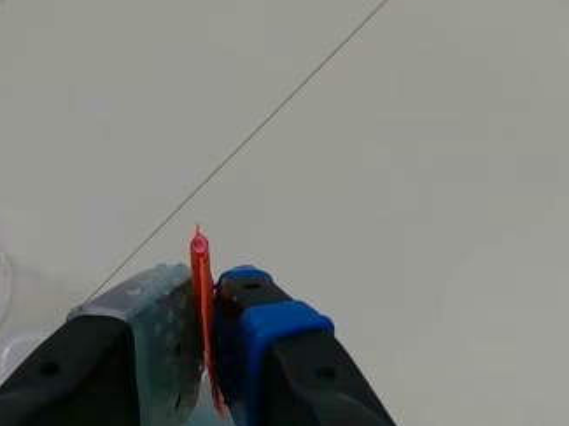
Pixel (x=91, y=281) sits 31.6 cm from the camera.
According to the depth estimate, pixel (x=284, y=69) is 39.5 cm from the camera.
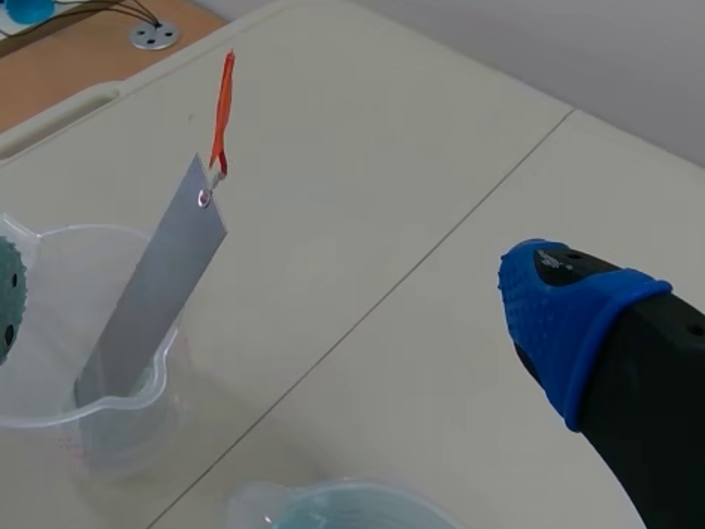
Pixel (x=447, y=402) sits 29.9 cm from the camera.
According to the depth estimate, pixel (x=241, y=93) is 43.4 cm from the camera.
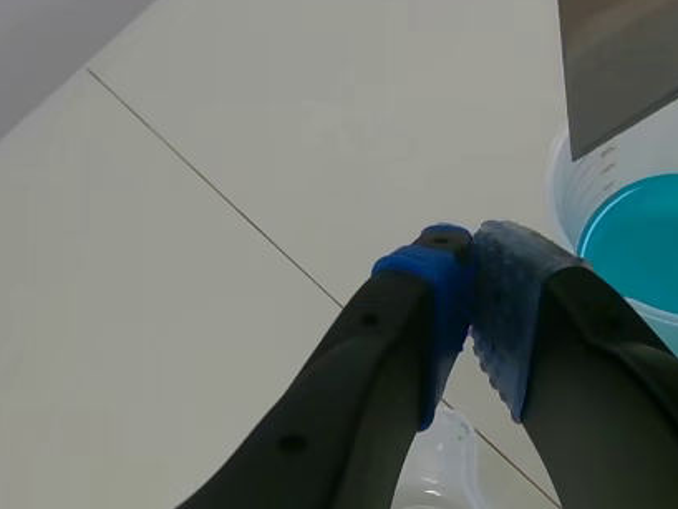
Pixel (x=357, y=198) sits 32.9 cm from the camera.
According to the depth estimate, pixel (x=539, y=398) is 9.3 cm from the camera.
